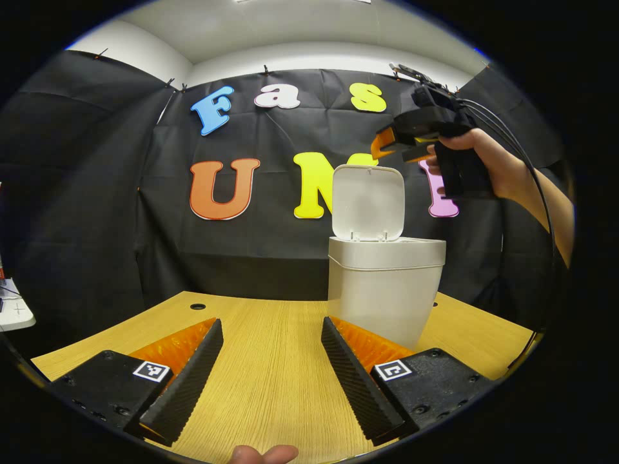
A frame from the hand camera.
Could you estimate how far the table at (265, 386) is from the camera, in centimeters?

24.2 centimeters

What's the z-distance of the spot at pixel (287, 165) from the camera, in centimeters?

77.0 centimeters

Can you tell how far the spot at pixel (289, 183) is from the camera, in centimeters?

76.9 centimeters

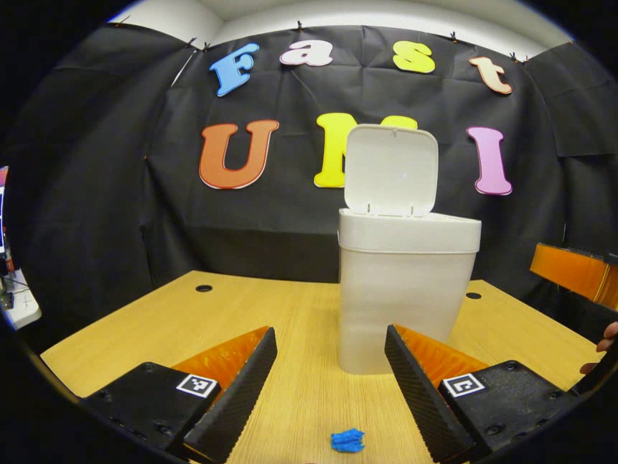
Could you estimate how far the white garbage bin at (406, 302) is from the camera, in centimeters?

26.0 centimeters

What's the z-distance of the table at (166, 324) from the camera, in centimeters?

39.3 centimeters

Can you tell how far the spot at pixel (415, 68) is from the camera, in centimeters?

63.4 centimeters

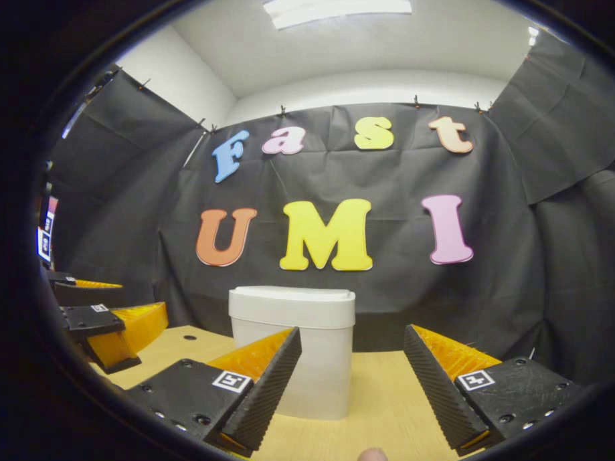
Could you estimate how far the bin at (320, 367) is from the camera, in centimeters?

25.1 centimeters

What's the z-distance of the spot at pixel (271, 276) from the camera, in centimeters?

81.9 centimeters

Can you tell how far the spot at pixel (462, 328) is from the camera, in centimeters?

53.1 centimeters

